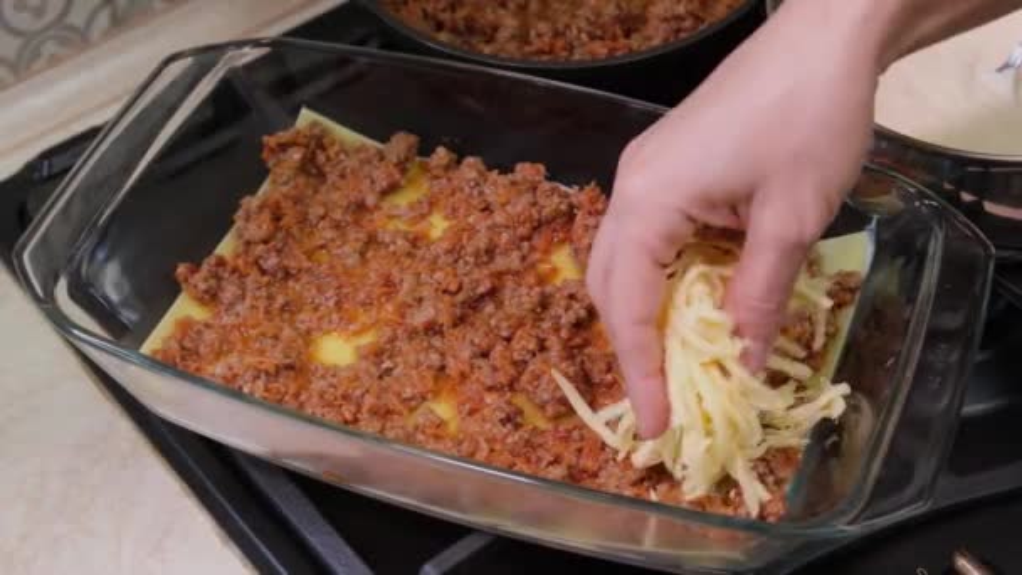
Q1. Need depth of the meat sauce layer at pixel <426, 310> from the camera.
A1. 64.0 cm

